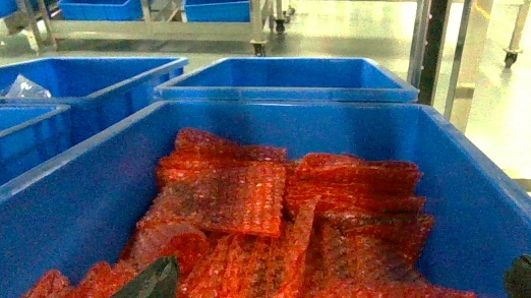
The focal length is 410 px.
Prompt: Is the separation between the blue ribbed plastic slab at (90, 181) and the tool tip below 40 centimetres? Write 1 for yes and 0 for no.
Response: 1

